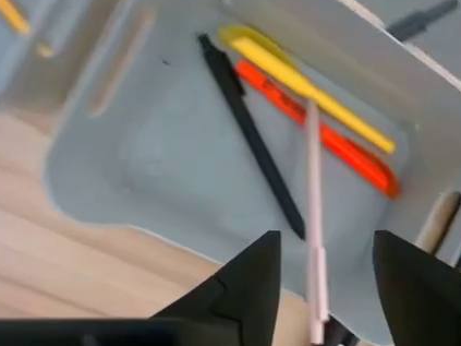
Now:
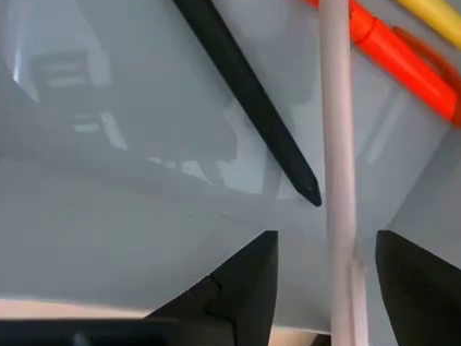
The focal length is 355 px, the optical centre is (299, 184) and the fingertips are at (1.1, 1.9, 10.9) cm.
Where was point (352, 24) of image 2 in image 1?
[323, 135]
